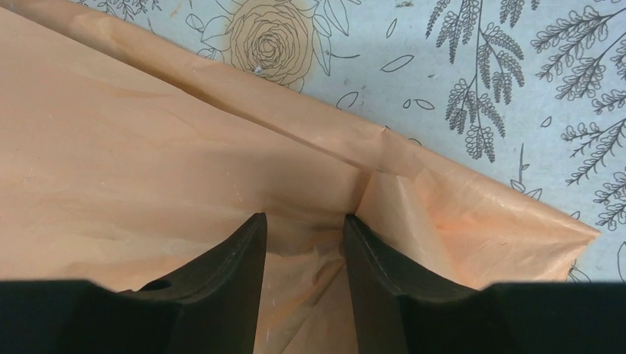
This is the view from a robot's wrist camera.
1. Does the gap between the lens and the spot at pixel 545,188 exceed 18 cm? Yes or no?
No
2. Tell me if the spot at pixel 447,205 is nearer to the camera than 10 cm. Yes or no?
No
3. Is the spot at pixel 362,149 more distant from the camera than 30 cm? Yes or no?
No
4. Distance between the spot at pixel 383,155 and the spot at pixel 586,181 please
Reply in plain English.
My estimate is 7.4 cm.
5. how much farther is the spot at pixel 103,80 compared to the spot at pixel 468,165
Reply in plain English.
Close to 2.3 cm.
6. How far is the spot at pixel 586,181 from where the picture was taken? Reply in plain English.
About 11.9 cm from the camera.
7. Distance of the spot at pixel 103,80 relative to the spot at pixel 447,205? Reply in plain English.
They're about 16.4 cm apart.
